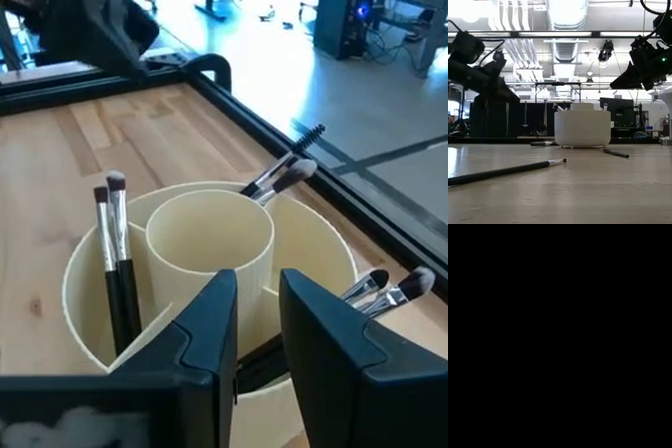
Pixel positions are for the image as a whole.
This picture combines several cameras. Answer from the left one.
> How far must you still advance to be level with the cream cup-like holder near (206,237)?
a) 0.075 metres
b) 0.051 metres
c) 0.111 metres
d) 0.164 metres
c) 0.111 metres
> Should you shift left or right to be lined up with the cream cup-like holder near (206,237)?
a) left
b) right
a) left
